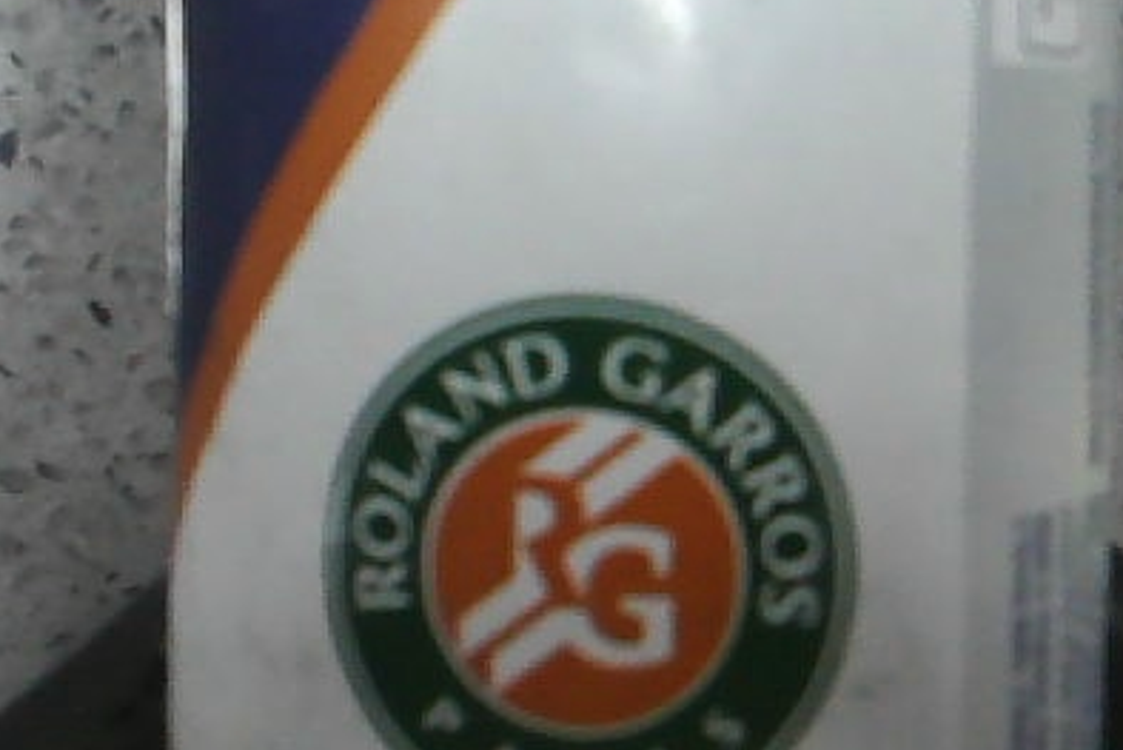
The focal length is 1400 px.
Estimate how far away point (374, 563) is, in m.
0.07
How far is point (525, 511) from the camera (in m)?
0.07
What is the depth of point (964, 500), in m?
0.07
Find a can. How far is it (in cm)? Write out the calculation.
Pixel: (591, 161)
Edge pixels: (180, 273), (1095, 273)
Span in the image = 1095 - 180 = 915 px
Real span ≈ 5.0 cm
Depth = focal length · real span / span in the image = 1400 · 5.0 / 915 = 7.7 cm
